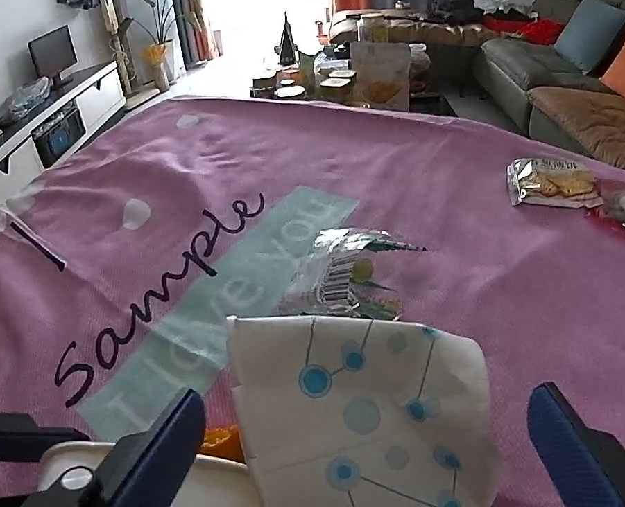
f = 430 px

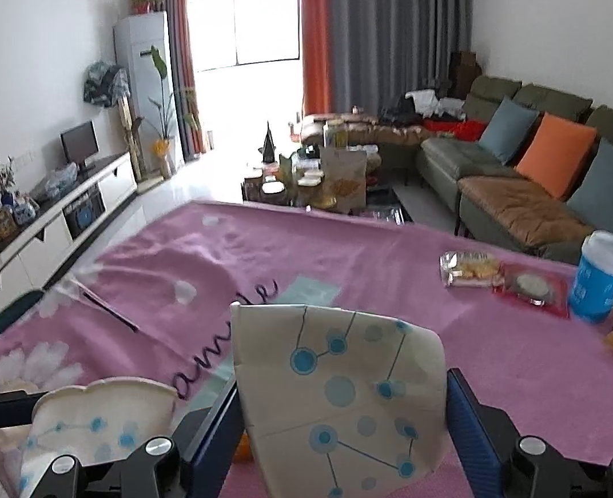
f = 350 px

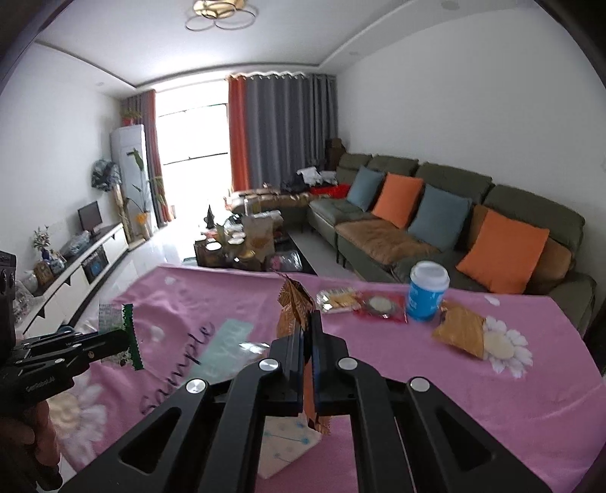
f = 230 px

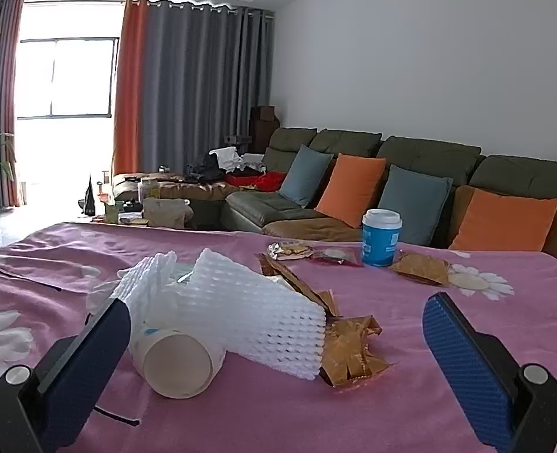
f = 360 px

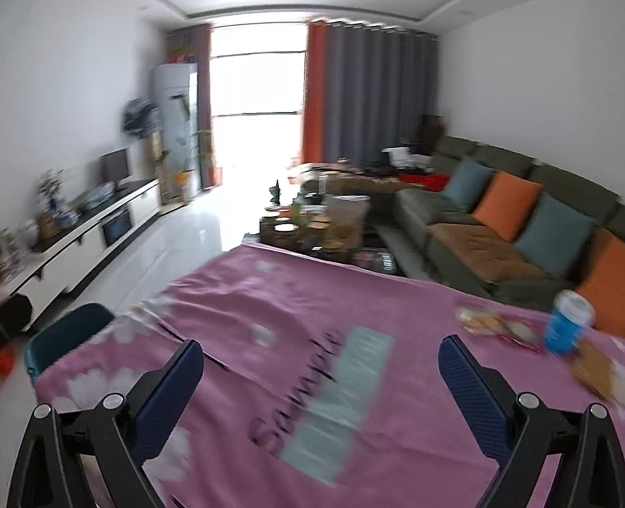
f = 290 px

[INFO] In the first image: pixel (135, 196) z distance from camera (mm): 303
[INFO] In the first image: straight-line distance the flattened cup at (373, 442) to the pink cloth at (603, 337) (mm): 130
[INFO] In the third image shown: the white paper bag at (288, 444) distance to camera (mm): 148
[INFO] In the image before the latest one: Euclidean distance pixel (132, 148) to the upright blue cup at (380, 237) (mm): 3730
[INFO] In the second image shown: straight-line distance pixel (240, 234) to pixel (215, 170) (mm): 3114
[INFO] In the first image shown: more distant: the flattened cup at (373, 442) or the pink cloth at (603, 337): pink cloth
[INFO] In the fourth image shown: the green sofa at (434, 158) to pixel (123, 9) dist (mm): 3613
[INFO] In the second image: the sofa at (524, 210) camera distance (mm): 1209
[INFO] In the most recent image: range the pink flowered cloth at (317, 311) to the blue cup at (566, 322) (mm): 347
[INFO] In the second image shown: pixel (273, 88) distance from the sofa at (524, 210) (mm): 3380
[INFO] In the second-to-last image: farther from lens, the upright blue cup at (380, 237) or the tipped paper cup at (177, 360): upright blue cup
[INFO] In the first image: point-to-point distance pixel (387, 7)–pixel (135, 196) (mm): 3651
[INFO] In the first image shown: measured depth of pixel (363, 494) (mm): 104
